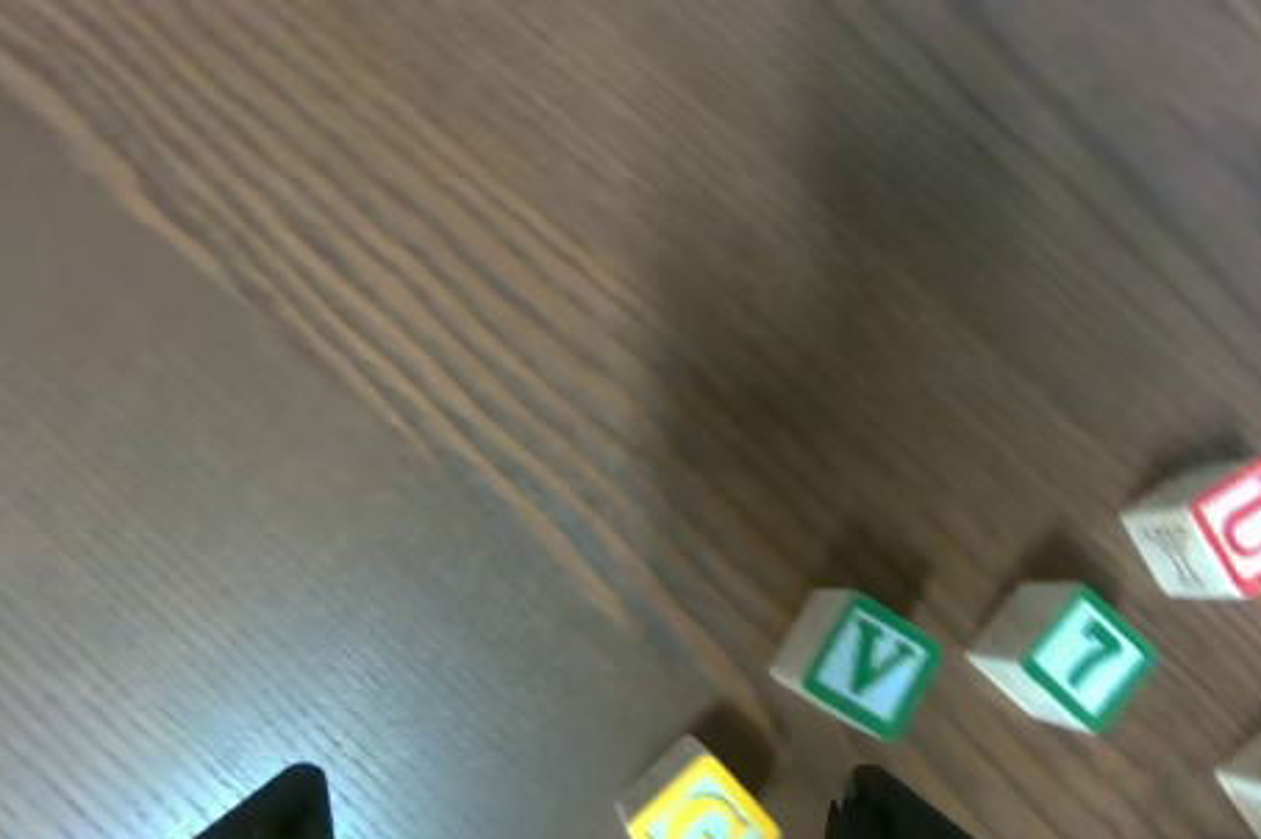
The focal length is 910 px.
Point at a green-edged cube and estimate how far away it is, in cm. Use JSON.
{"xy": [856, 662], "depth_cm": 24.0}
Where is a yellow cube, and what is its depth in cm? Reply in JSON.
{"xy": [701, 829], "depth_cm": 23.4}
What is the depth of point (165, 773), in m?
0.257
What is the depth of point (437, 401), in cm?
27.1
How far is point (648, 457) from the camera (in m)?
0.273
